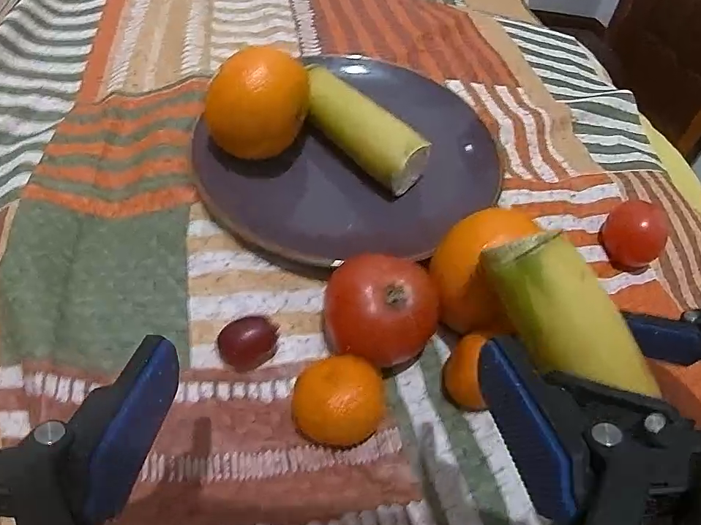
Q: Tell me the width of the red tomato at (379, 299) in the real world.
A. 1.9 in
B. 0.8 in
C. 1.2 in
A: A
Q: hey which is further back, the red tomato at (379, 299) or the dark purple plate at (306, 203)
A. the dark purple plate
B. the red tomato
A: A
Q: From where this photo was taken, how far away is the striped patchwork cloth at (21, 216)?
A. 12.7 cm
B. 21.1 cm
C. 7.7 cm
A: B
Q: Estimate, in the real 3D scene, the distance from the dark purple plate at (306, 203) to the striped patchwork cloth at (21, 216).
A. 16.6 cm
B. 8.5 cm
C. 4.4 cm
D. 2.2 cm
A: A
